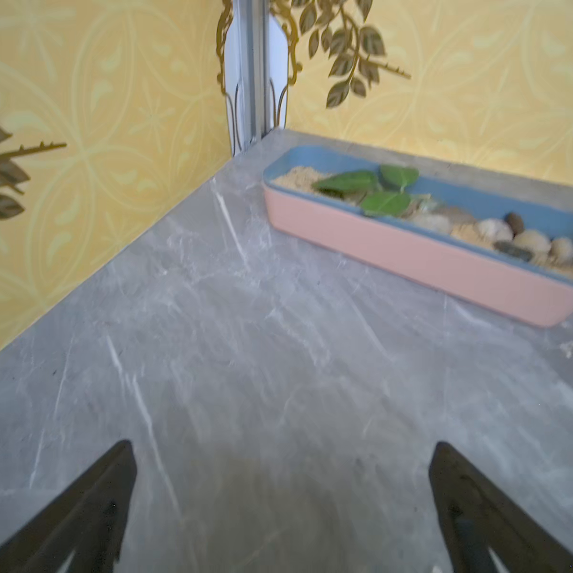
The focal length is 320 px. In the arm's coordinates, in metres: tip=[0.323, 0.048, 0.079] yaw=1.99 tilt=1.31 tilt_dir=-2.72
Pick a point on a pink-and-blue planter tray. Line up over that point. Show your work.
Pink-and-blue planter tray: at (412, 263)
Where the gripper would land: (274, 531)
Gap right in the picture ≈ 0.108 m
Gap up in the picture ≈ 0.159 m
Picture right, in the arm's axes = (cos(yaw), sin(yaw)) = (cos(1.99), sin(1.99)) = (-0.407, 0.913)
Picture up, in the arm's axes = (-sin(yaw), cos(yaw)) = (-0.913, -0.407)
Move = gap right · picture right + gap up · picture up = 0.108 · (-0.407, 0.913) + 0.159 · (-0.913, -0.407) = (-0.189, 0.034) m
New position = tip + move = (0.323, 0.048) + (-0.189, 0.034) = (0.134, 0.082) m
Length of the move = √((-0.189)² + 0.034²) = 0.192 m
Lined up before moving (within 0.02 m)? 0.192 ≥ 0.02, so no
